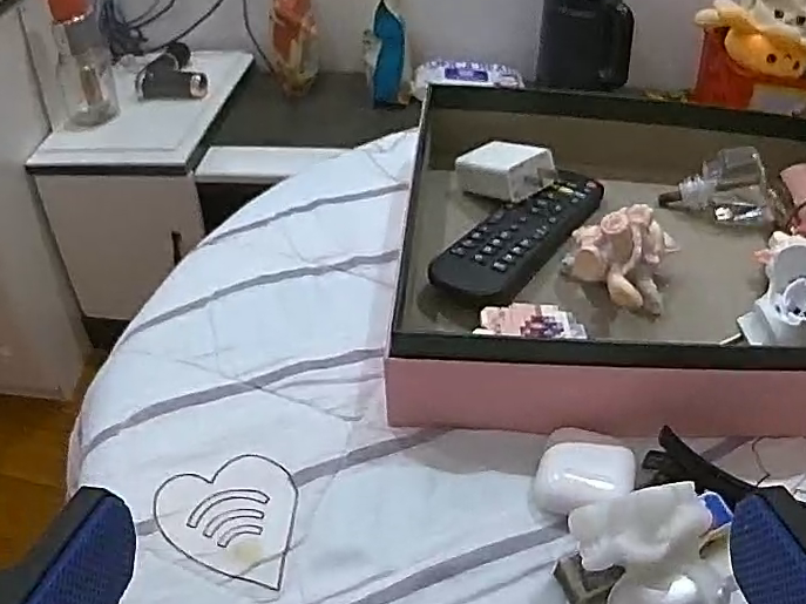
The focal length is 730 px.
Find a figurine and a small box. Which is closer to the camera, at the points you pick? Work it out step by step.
Figurine: pixel (622, 251), depth ≈ 35.3 cm
Small box: pixel (505, 171), depth ≈ 42.2 cm
Comparison: 35.3 < 42.2
Answer: figurine
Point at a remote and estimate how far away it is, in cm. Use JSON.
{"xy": [492, 262], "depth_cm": 38.4}
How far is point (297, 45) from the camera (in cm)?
118.0
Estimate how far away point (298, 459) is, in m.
0.310
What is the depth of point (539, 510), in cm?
29.3
